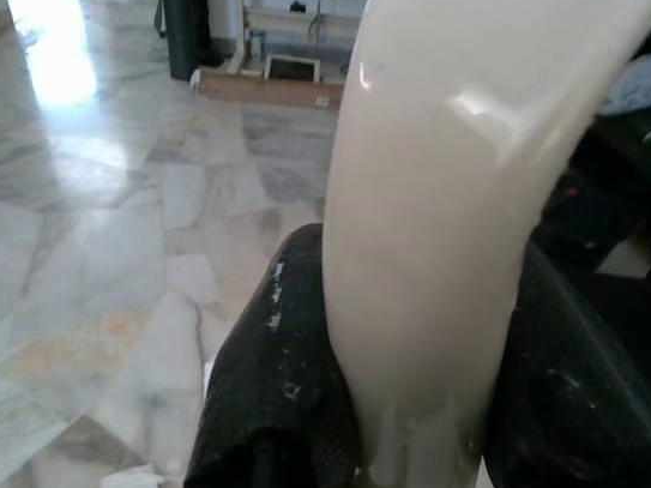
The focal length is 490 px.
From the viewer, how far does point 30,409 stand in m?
0.881

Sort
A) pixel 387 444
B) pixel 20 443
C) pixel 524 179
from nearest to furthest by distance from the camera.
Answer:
pixel 387 444, pixel 524 179, pixel 20 443

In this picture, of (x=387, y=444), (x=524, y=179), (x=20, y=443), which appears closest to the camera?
(x=387, y=444)

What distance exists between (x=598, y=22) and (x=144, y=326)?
1.083 meters

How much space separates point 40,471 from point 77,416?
3.90 inches

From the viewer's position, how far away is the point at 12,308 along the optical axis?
1.055m

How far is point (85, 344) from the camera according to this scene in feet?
3.267

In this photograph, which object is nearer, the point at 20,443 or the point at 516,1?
the point at 516,1

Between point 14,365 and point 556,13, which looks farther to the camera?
point 14,365

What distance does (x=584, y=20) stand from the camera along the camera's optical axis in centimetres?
7.6

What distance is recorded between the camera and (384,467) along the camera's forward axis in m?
0.067

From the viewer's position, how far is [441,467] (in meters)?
0.067

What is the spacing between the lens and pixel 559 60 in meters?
0.079

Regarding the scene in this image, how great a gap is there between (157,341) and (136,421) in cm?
18.3

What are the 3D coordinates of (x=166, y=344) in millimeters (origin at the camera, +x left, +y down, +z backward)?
(329, 209, -1014)

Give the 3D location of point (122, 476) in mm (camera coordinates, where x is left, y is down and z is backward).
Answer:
(333, 383, -806)

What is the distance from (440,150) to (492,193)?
0.039ft

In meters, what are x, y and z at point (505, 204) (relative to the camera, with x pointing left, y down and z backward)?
(-0.032, -0.007, -0.087)

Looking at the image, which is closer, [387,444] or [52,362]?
[387,444]

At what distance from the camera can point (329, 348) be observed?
0.062 m

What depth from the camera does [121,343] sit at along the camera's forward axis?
3.299ft

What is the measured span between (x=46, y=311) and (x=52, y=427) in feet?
0.955

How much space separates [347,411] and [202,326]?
3.426 feet
